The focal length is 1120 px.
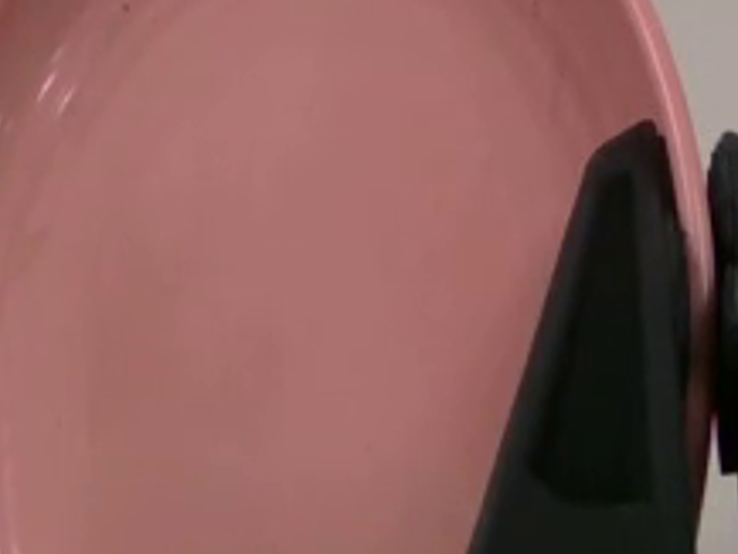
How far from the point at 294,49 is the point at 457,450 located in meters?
0.065

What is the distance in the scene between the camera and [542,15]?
135 millimetres

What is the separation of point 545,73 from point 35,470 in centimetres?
11.4

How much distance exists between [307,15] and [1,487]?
9.6 centimetres

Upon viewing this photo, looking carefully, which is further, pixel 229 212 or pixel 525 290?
pixel 229 212

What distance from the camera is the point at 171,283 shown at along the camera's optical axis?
18.6 cm

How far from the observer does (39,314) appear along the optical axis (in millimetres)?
203

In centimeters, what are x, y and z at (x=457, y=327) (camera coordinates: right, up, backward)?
(1.2, -0.7, -14.7)

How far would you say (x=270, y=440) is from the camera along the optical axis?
17.1 centimetres

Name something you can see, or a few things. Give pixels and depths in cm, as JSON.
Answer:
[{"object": "plate", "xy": [243, 266], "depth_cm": 17.6}]

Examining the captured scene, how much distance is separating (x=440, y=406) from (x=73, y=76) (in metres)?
0.090

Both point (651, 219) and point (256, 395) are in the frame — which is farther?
point (256, 395)

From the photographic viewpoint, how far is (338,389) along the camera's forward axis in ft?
0.532

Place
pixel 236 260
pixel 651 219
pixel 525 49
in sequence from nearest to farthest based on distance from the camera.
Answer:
pixel 651 219 → pixel 525 49 → pixel 236 260

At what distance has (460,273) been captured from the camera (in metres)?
0.147

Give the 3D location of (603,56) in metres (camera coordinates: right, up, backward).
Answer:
(0.027, 0.025, -0.125)

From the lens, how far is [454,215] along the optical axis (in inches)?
5.83

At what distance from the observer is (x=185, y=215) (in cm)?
18.4
